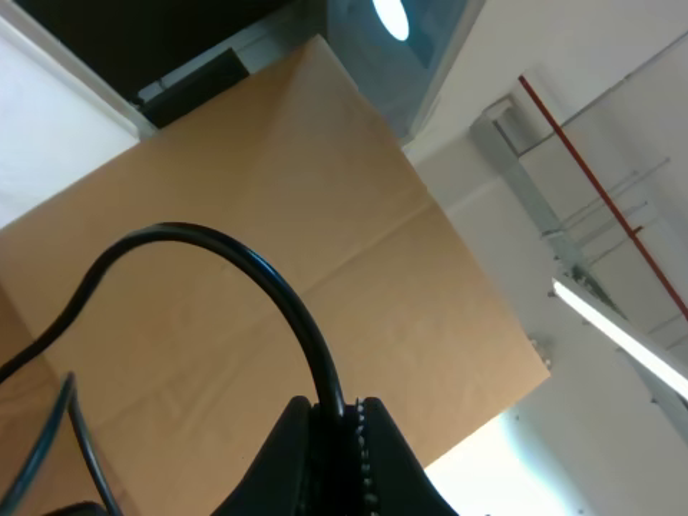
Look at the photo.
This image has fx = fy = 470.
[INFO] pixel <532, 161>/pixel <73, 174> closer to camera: pixel <73, 174>
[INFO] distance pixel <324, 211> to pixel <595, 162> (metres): 2.54
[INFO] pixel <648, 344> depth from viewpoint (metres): 2.62
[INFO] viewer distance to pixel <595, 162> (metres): 2.82
